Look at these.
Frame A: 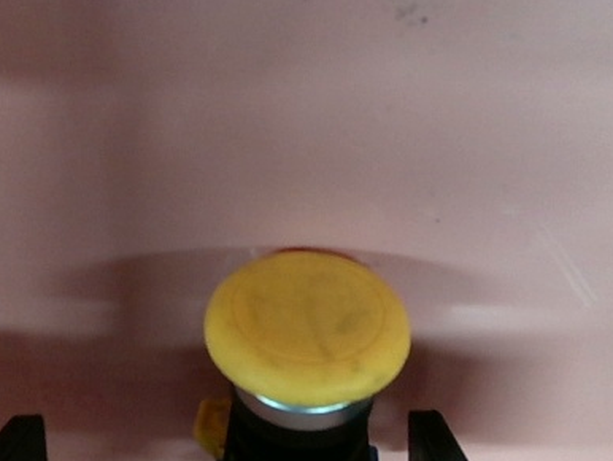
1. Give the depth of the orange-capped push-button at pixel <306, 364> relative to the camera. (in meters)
0.110
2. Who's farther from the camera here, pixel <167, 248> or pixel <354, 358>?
pixel <167, 248>
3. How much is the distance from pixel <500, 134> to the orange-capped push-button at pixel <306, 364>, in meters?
0.059
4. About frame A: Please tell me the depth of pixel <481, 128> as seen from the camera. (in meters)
0.122
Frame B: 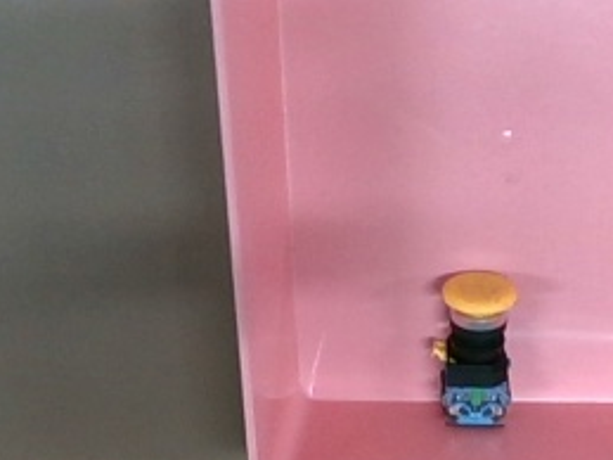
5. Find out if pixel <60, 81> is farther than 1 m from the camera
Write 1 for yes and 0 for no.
0
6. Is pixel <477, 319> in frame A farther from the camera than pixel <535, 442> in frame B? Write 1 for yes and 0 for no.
0
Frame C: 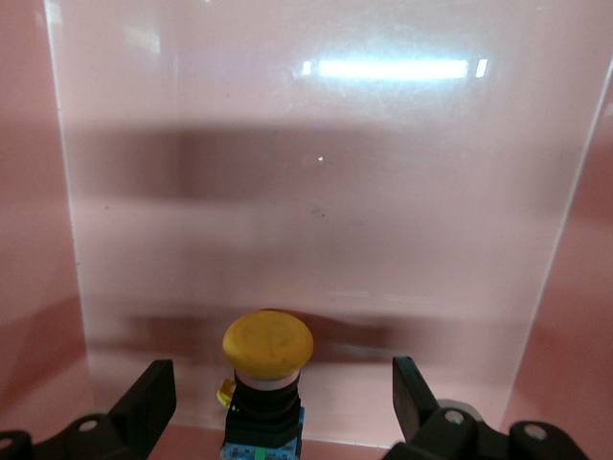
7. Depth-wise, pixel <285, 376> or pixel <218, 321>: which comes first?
pixel <285, 376>
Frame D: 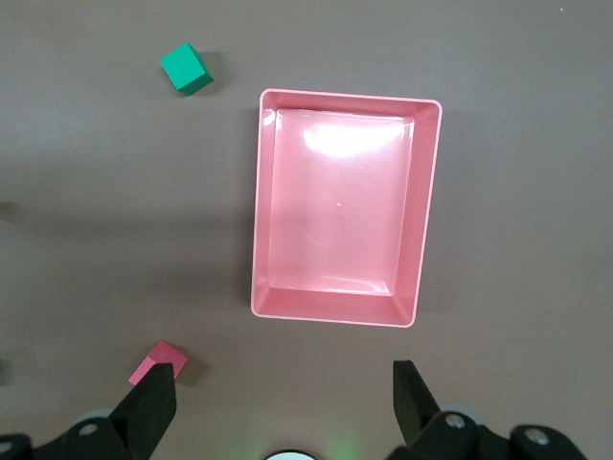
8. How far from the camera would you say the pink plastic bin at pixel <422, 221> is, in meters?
0.543
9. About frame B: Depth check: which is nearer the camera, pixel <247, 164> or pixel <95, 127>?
pixel <247, 164>
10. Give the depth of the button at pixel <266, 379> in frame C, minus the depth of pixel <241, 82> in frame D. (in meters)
-0.427
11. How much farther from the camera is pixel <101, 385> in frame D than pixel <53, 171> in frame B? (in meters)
0.203
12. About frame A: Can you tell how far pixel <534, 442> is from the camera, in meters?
0.163
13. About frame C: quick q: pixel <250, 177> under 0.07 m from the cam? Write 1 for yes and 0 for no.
0
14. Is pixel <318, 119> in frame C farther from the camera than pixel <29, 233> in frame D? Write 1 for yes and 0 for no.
0
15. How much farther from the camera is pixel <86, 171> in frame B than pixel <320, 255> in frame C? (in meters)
0.320
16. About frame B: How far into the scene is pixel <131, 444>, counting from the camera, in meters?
0.544
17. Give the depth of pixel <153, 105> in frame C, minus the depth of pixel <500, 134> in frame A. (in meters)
0.031
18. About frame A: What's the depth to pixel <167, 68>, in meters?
0.116
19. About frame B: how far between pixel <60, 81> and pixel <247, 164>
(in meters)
0.135
